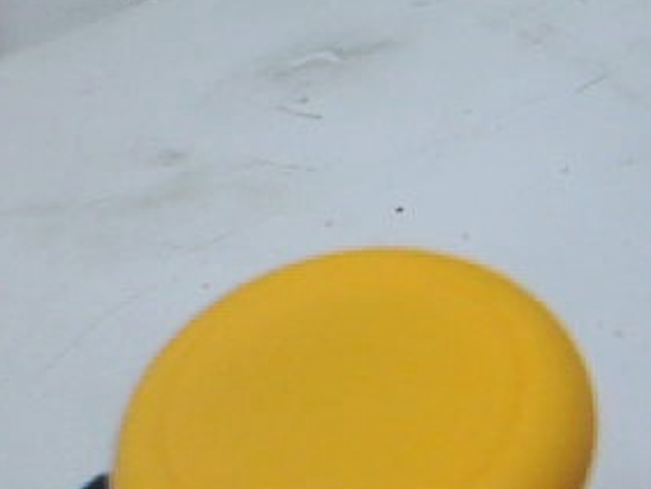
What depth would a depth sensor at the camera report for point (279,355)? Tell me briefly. Maybe 87 mm.
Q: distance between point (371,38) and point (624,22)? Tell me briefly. Approximately 58 mm.
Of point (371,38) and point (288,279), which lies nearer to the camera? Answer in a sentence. It's point (288,279).
